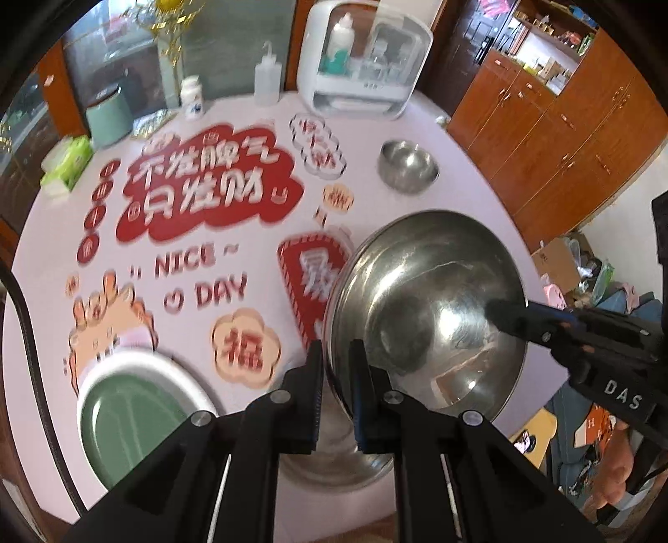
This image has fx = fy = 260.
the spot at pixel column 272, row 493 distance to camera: 1.7 inches
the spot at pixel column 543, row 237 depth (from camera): 52.4 inches
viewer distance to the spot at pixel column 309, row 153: 17.3 inches
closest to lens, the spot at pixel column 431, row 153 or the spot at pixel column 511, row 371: The spot at pixel column 511, row 371
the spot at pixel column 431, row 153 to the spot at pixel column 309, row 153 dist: 11.7 inches
